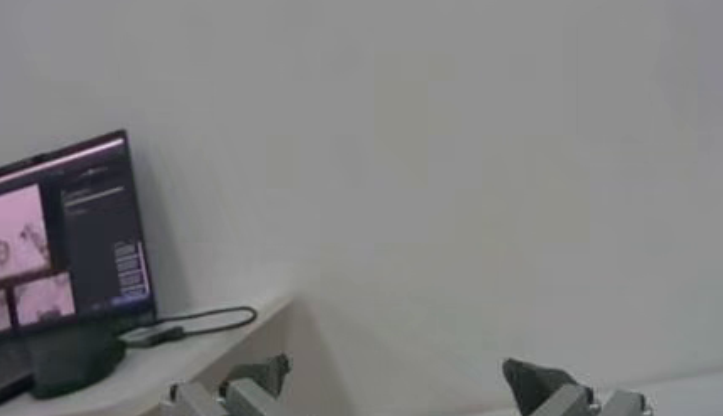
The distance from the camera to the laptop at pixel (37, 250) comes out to 771 mm.
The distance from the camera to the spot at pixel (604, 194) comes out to 628 mm.
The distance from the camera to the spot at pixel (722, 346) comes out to 607 mm.
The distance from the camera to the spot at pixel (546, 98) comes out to 635 mm.
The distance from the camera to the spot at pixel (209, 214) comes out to 751 mm.
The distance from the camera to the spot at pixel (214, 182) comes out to 747 mm.
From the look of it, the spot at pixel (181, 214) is 762 mm from the camera.
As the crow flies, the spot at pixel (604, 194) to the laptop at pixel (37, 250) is 742 mm.
